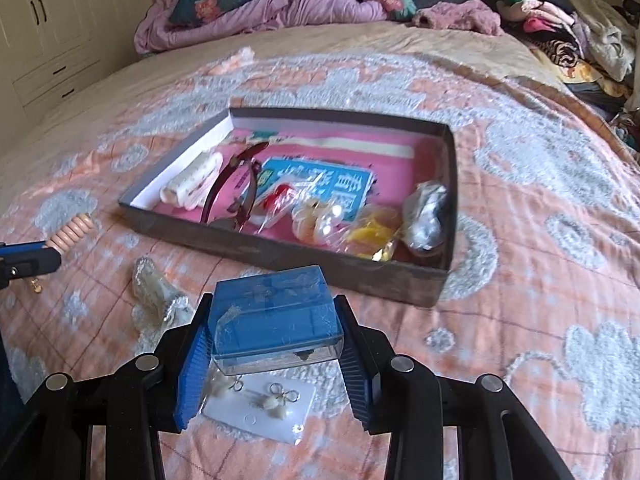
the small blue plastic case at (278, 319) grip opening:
4.3 centimetres
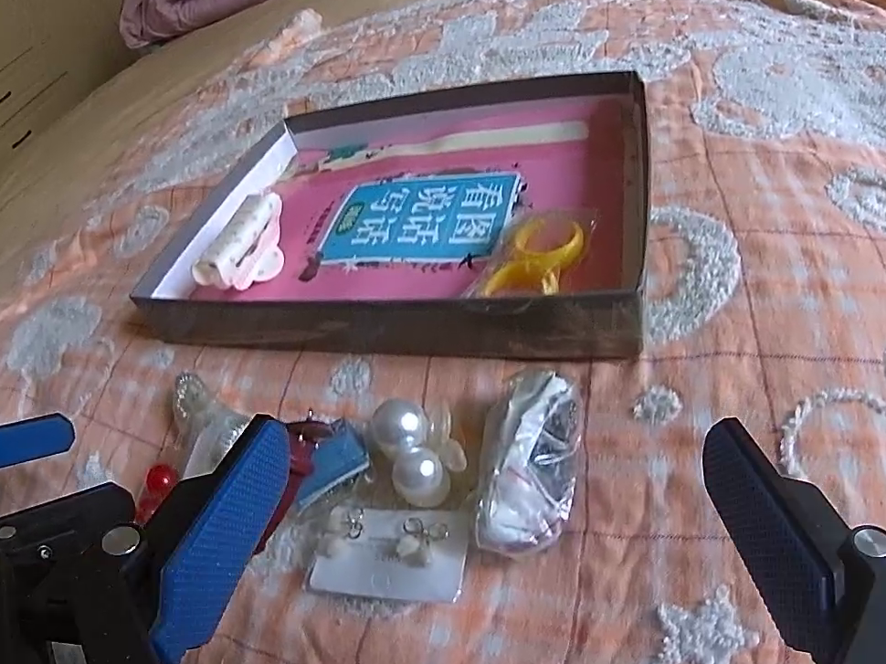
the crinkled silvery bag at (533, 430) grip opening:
3.7 centimetres
